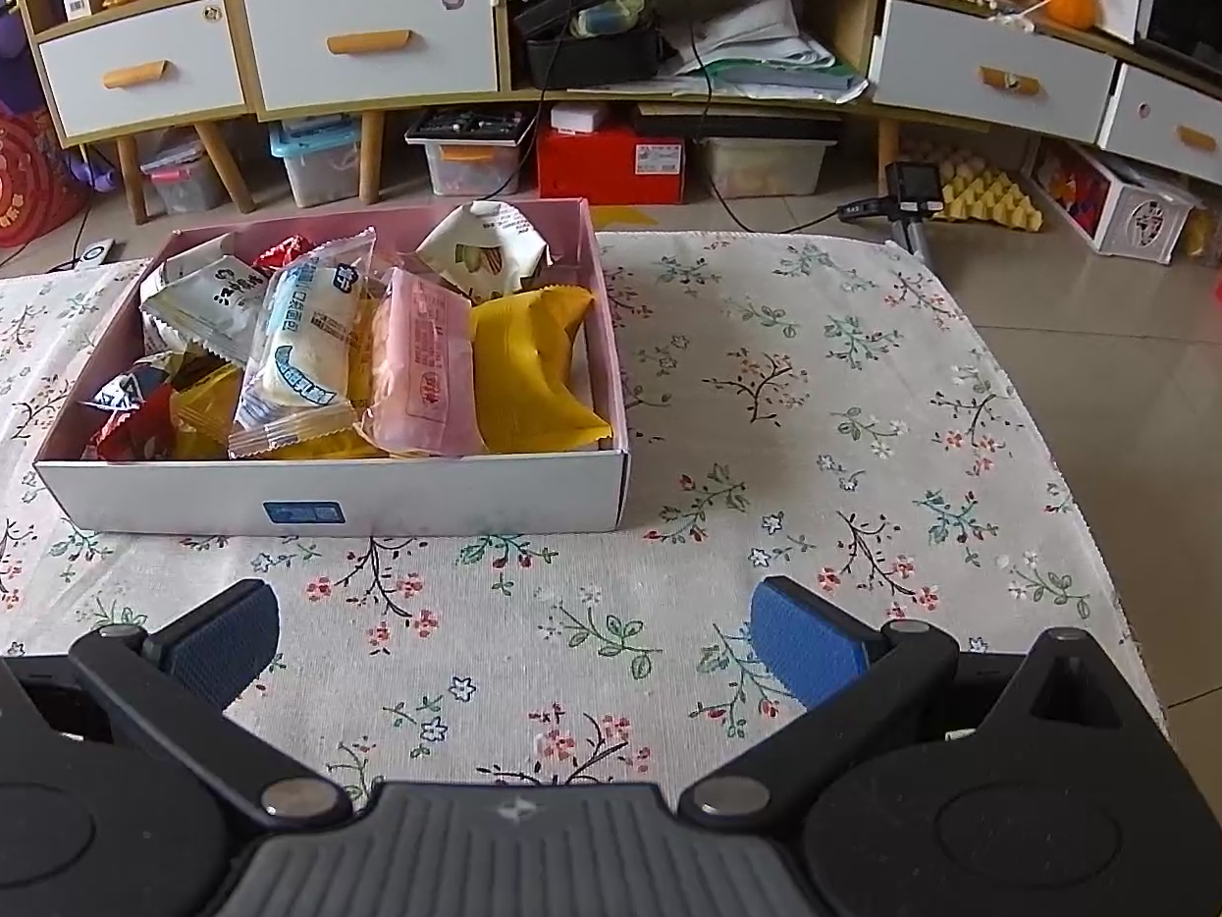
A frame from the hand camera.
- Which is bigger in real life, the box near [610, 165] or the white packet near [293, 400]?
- The box
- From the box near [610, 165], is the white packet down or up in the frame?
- Down
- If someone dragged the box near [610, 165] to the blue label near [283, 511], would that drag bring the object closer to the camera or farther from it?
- Closer
